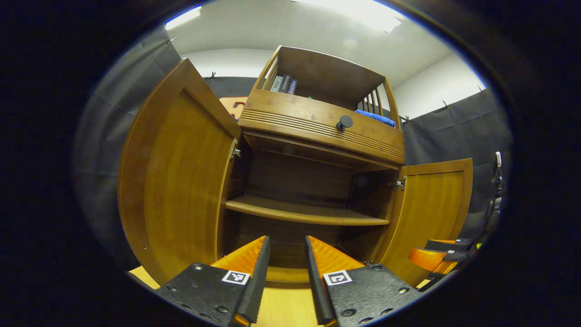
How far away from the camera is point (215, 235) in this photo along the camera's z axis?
310mm

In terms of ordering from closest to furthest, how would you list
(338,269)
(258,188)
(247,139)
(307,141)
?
(338,269), (307,141), (247,139), (258,188)

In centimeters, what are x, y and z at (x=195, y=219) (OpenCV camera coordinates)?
(-17.4, 11.4, 21.4)

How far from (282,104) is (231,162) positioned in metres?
0.229

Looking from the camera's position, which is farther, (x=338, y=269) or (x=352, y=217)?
(x=352, y=217)

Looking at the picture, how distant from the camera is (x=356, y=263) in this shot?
76 millimetres

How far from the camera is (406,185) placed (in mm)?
343

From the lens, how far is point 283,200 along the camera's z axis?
25.94 inches

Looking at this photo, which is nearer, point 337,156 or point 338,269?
point 338,269

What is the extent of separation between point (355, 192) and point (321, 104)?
514mm

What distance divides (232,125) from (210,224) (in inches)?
10.55

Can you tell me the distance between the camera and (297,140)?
14.71 inches

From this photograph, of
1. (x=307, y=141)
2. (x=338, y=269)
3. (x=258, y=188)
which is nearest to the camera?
(x=338, y=269)

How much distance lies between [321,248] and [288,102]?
39.9cm

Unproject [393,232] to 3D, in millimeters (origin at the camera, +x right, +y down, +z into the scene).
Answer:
(335, 242, 327)

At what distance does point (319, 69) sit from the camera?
24.27 inches

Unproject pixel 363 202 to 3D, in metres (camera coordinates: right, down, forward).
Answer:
(0.335, 0.187, 0.570)

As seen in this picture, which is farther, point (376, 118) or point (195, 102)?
point (376, 118)

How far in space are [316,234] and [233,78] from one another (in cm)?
138.1

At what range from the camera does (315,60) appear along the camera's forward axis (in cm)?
55.6

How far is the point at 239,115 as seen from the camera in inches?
33.66

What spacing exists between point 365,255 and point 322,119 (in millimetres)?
598

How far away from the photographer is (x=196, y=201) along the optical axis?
21.8cm
